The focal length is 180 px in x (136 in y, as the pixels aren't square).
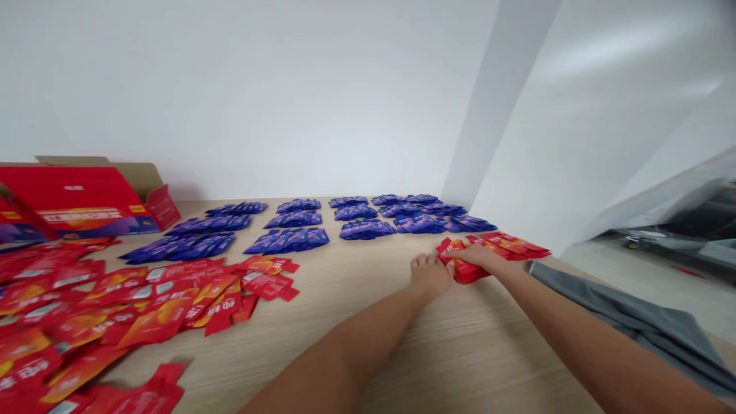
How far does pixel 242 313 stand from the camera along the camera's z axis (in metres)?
0.306

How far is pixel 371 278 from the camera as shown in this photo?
1.330 ft

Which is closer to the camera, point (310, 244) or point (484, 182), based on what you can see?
point (310, 244)

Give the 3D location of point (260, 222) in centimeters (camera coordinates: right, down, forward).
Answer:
(-38.7, 7.4, 66.6)

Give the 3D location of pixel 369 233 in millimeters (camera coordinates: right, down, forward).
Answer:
(14, 110, 567)

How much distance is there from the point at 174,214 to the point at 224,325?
661 millimetres

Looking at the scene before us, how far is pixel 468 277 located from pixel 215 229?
74.7cm

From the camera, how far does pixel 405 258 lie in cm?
48.1

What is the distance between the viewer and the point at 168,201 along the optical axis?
2.136ft

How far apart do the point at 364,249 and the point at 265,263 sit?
253 millimetres

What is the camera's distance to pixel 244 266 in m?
0.425

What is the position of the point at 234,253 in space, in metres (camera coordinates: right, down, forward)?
(-0.352, 0.164, 0.485)

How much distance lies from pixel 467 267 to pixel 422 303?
5.98 inches

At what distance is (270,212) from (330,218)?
0.890 ft

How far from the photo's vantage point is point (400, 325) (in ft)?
0.831

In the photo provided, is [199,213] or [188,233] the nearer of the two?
[188,233]

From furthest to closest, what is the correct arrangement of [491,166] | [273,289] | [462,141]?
[462,141] → [491,166] → [273,289]

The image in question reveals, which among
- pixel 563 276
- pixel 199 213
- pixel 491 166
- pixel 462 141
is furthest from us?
pixel 462 141

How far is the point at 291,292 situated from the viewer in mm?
362

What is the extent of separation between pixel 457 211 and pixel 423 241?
0.331 meters

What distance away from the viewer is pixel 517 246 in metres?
0.489

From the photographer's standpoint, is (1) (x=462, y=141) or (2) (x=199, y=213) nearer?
(2) (x=199, y=213)

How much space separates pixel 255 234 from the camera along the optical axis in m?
0.590
